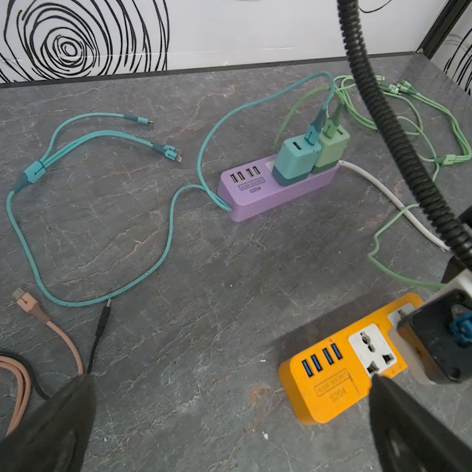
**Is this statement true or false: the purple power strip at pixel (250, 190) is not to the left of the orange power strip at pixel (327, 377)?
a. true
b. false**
b. false

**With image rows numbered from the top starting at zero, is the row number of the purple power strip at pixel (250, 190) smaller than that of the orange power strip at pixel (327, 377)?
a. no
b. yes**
b. yes

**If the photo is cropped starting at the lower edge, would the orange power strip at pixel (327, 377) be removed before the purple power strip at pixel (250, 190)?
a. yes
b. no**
a. yes

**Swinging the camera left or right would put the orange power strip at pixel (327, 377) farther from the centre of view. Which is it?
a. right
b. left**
b. left

